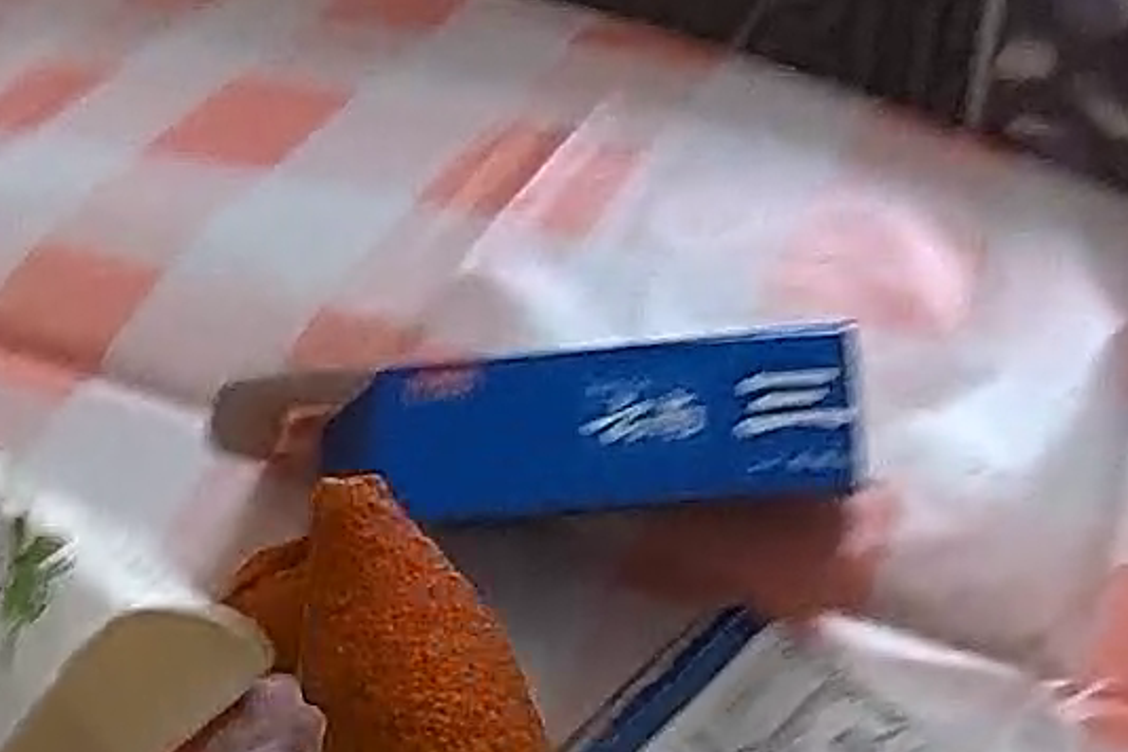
For the paper cup to end up at the blue box at pixel (603, 419), does it shift right or left?

right

For reaching the orange peel, does the blue box at pixel (603, 419) go up or down in the picture?

down

Camera-relative depth: does the orange peel move closer or farther to get to the blue box at pixel (603, 419)?

farther

Versus the orange peel, is the paper cup closer or farther in camera depth?

farther

Taking the orange peel as reference, does the paper cup lie to the right or left of it in the picture?

left

To get the blue box at pixel (603, 419) onto the paper cup, is the required image direction down or up?

down

